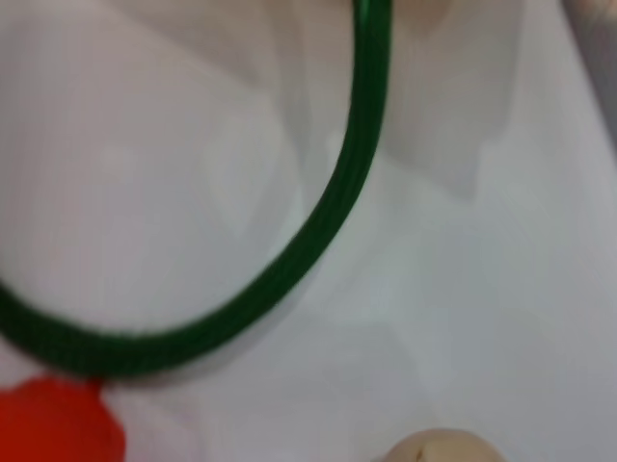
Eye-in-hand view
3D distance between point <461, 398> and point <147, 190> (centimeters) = 20.6
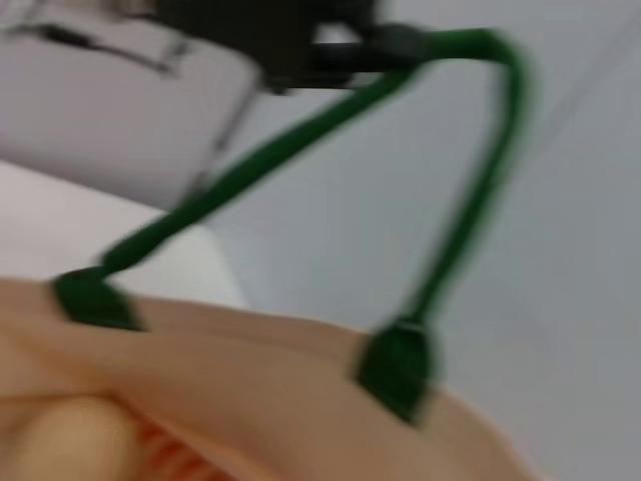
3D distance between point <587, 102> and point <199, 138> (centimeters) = 46.3
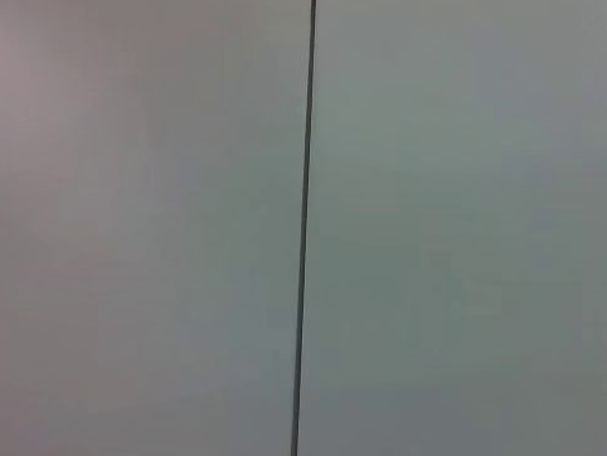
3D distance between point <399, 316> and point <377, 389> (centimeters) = 4.3
